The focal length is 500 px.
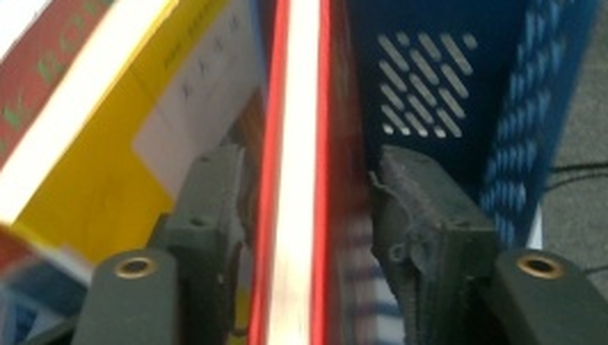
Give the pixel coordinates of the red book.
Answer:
(296,106)

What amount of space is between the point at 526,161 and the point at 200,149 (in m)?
0.120

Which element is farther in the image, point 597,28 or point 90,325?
point 597,28

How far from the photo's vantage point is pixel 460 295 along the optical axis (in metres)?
0.077

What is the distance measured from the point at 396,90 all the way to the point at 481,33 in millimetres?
62

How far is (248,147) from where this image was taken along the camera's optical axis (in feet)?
0.755

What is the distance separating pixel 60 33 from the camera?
144mm

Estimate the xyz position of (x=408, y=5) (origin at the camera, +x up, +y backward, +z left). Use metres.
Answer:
(0.080, -0.239, -0.049)

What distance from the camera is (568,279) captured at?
0.069 m

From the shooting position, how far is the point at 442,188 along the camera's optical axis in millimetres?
87

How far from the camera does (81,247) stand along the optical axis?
0.488 feet

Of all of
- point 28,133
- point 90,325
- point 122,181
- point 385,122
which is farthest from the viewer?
point 385,122

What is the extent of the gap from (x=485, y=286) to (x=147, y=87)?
0.121 m

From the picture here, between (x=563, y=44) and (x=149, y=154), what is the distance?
0.132 metres

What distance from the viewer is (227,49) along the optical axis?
19.3 centimetres

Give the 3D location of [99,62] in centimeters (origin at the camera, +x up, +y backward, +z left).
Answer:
(3.4, -14.9, 6.4)

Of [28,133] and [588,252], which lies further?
[588,252]

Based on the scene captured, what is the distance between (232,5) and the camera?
0.188 m
